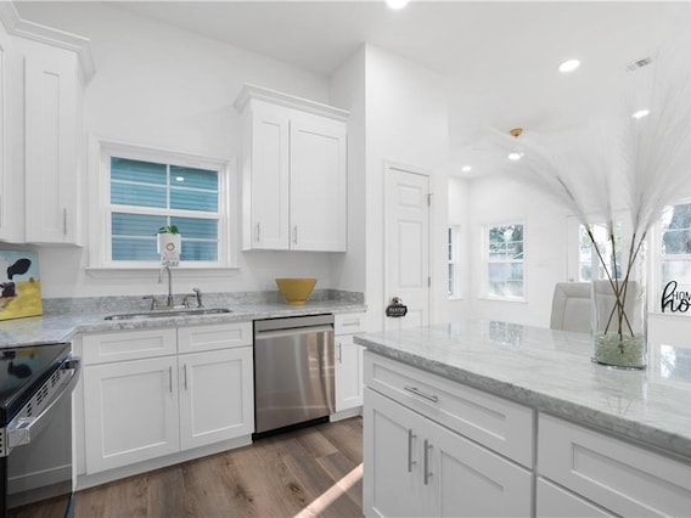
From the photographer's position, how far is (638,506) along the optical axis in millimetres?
682

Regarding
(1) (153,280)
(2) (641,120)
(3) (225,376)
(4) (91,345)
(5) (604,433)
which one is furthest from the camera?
(1) (153,280)

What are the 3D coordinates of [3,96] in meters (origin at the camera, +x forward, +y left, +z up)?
(1.81, 1.83, 0.87)

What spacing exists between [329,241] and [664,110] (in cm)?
234

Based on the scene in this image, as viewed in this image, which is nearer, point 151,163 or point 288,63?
point 151,163

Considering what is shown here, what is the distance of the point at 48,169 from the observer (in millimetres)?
1974

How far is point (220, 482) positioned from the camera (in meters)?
1.93

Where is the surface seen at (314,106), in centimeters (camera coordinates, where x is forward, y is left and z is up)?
(288, 26, 129)

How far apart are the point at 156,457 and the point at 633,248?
2526 mm

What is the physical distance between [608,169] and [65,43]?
2822mm

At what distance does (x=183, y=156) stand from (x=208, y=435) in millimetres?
2069

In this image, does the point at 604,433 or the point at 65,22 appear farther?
the point at 65,22

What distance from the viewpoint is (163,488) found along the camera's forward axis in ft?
6.17

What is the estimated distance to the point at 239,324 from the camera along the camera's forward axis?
7.37 ft

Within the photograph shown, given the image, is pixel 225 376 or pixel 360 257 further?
pixel 360 257

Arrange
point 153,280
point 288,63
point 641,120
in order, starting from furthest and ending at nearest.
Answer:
point 288,63 → point 153,280 → point 641,120

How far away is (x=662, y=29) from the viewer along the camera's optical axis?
0.87 metres

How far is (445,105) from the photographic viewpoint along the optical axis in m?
3.37

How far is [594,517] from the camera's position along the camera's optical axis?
0.74 m

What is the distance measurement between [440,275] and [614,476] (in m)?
2.57

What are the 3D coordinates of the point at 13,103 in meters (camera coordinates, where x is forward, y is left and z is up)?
(1.88, 1.83, 0.86)

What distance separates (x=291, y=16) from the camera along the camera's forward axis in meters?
2.59

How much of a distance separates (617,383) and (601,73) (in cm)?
354
